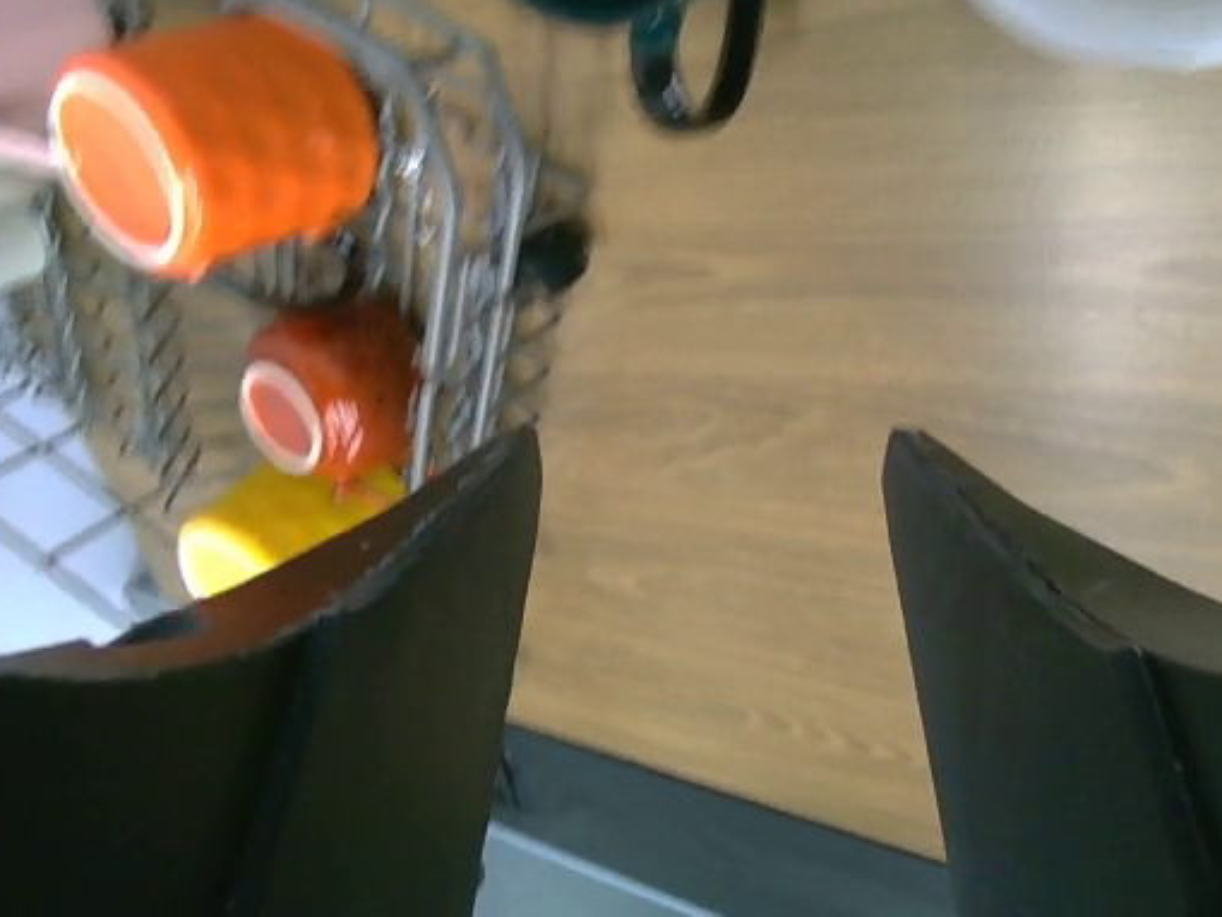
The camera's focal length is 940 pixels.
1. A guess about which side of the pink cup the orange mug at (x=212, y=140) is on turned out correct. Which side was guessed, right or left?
Right.
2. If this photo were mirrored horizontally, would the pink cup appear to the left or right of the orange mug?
Right.
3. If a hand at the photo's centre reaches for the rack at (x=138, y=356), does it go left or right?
Left.
